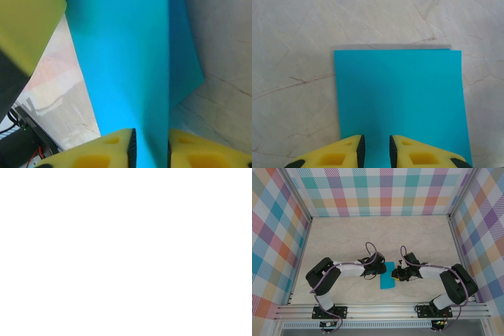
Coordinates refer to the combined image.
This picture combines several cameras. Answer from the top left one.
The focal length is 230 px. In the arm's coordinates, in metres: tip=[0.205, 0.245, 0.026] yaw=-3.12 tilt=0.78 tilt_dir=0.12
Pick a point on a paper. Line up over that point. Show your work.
Paper: pixel (119, 31)
Where the gripper would land: (157, 132)
Offset right in the image ≈ -0.029 m
Offset up in the image ≈ 0.037 m
Image right, in the arm's axes = (cos(yaw), sin(yaw)) = (cos(-3.12), sin(-3.12)) = (-1.000, -0.022)
Image up, in the arm's axes = (-sin(yaw), cos(yaw)) = (0.022, -1.000)
Move = offset right × image right + offset up × image up = -0.029 × (-1.000, -0.022) + 0.037 × (0.022, -1.000) = (0.030, -0.036) m
New position = tip + move = (0.205, 0.245) + (0.030, -0.036) = (0.235, 0.209) m
Distance to move = √(0.030² + (-0.036)²) = 0.047 m
Lined up before the move (within 0.02 m)? 0.047 ≥ 0.02, so no
